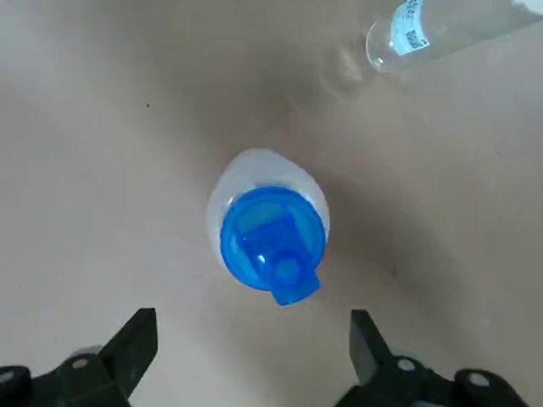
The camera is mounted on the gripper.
> Looking at this photo, what's the depth of the point at <451, 330>?
a. 166 millimeters
b. 499 millimeters
c. 240 millimeters
d. 346 millimeters
b
> Which is nearest the camera out of the point at <263, 241> and the point at <405, 203>?
a. the point at <405, 203>
b. the point at <263, 241>
b
> does the camera sit more than 630 millimeters from the point at <84, 311>
a. No
b. Yes
a
> Camera distance of the point at <11, 140>?
a. 392 millimeters
b. 184 millimeters
a
> Checking: how far is the point at <405, 203> from the point at <470, 51>?
a. 59 millimeters
b. 205 millimeters
c. 381 millimeters
d. 110 millimeters
b
> Depth to the point at <470, 51>, please.
a. 886 millimeters
b. 408 millimeters
b
> Please verify whether the lens is less than 800 millimeters from the point at <154, 242>.
a. Yes
b. No
a
